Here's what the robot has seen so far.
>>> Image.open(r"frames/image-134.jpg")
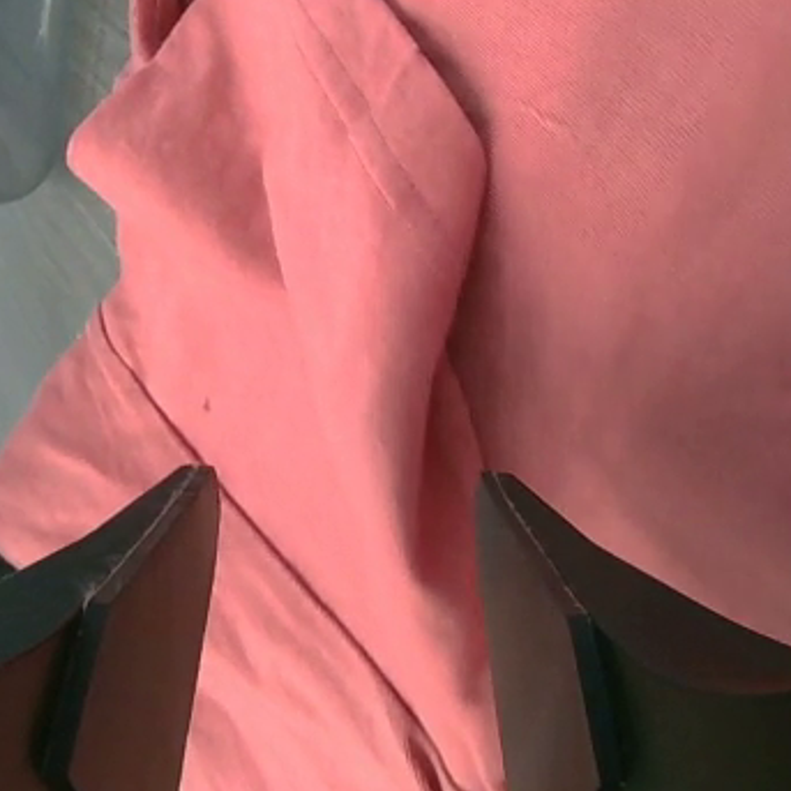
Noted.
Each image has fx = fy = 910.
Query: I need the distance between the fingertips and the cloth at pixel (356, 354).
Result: 1.0 inches
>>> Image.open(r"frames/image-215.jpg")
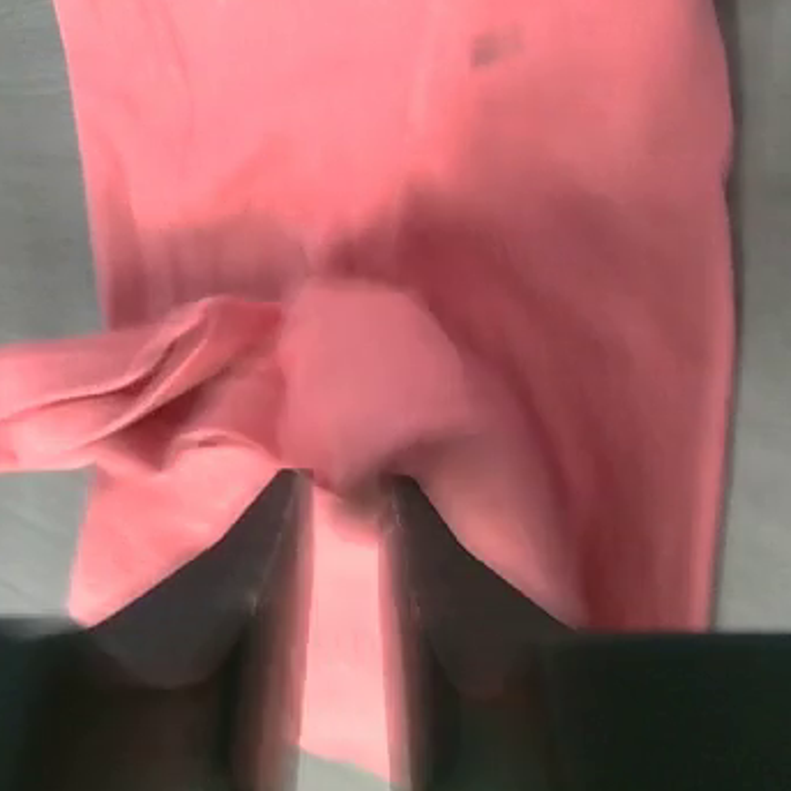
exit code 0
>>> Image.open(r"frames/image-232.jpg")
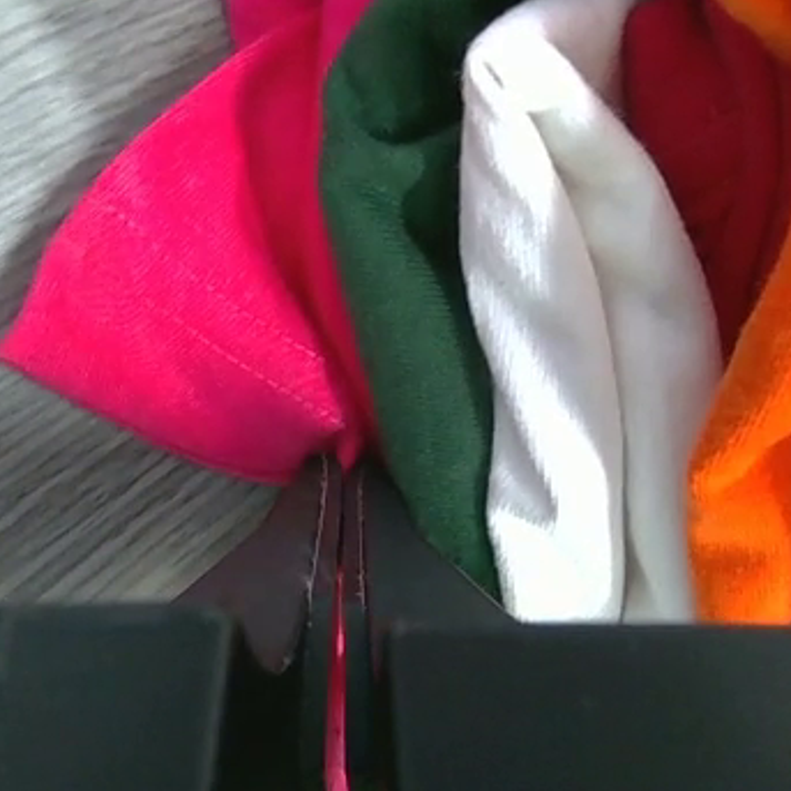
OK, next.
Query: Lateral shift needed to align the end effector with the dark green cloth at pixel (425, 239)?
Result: right: 0.4 inches
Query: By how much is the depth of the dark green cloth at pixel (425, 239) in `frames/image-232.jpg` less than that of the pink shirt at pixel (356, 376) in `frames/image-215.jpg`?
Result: 3.6 inches
